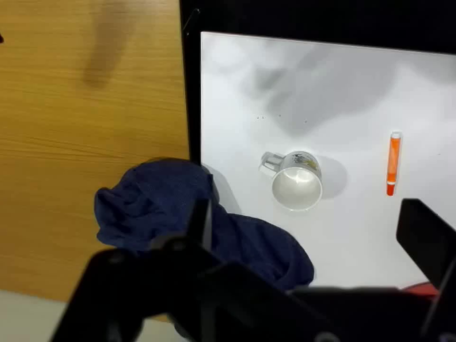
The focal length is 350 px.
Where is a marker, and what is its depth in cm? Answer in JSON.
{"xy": [394, 162], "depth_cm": 65.3}
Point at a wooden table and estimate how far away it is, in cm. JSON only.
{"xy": [49, 118], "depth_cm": 79.8}
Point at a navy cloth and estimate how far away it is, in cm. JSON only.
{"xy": [154, 199], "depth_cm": 69.9}
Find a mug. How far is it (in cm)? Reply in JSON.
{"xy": [298, 185], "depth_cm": 71.1}
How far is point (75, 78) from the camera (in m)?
0.733
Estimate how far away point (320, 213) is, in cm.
75.4
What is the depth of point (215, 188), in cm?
78.6
